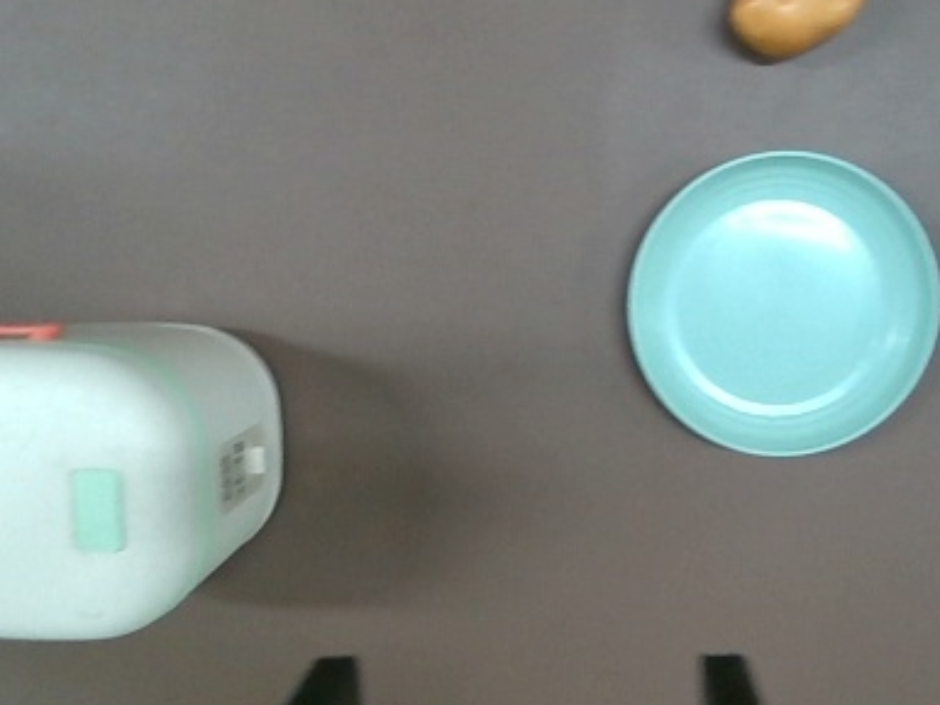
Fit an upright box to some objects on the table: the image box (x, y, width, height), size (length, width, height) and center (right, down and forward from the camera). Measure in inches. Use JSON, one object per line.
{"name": "turquoise plate", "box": [627, 151, 313, 305], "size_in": [7.7, 7.6, 0.8], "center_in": [8.0, -1.2, 23.6]}

